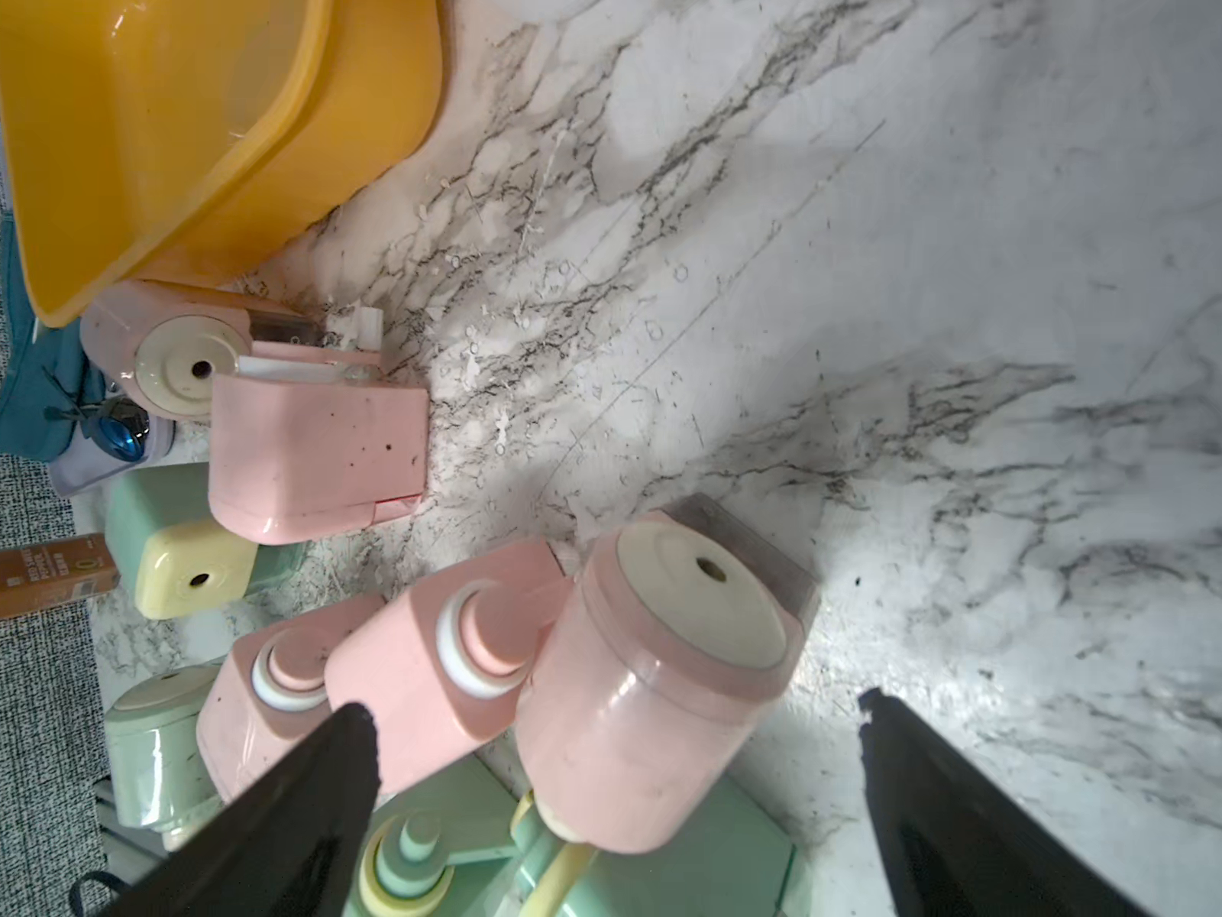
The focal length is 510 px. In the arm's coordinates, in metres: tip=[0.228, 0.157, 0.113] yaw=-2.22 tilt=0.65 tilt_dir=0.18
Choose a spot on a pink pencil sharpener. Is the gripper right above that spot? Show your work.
Pink pencil sharpener: at (266, 704)
Where the gripper would land: (667, 687)
Offset right in the picture ≈ -0.192 m
Offset up in the picture ≈ -0.059 m
Picture right, in the arm's axes = (cos(yaw), sin(yaw)) = (cos(-2.22), sin(-2.22)) = (-0.605, -0.797)
Picture up, in the arm's axes = (-sin(yaw), cos(yaw)) = (0.797, -0.605)
Move = offset right × picture right + offset up × picture up = -0.192 × (-0.605, -0.797) + (-0.059) × (0.797, -0.605) = (0.069, 0.189) m
New position = tip + move = (0.228, 0.157) + (0.069, 0.189) = (0.297, 0.346) m
Distance to move = √(0.069² + 0.189²) = 0.201 m
Lined up (within 0.02 m)? 0.201 ≥ 0.02, so no
